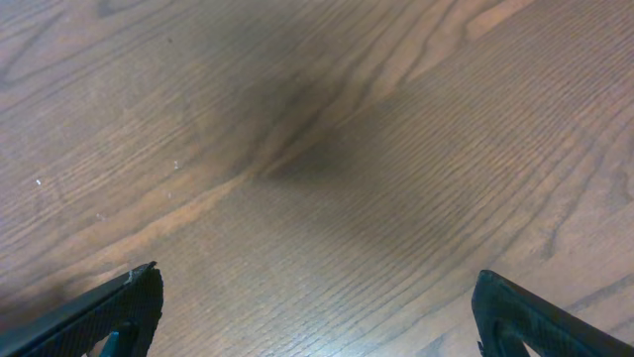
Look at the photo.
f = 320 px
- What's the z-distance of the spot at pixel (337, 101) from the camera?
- 293 mm
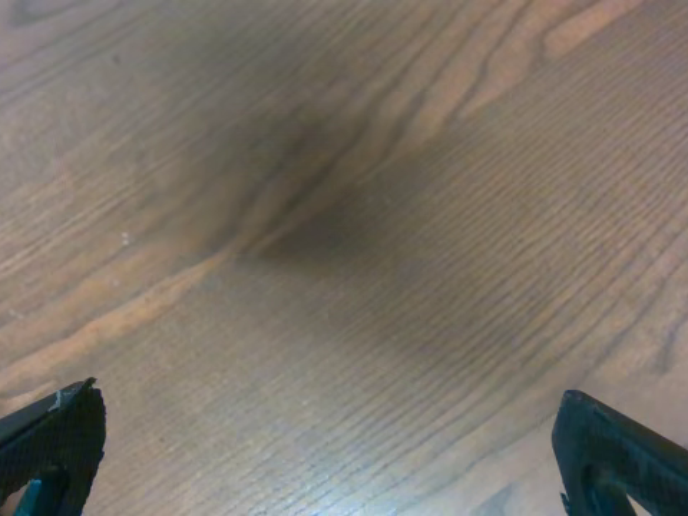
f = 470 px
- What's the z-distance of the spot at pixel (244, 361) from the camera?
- 266 mm
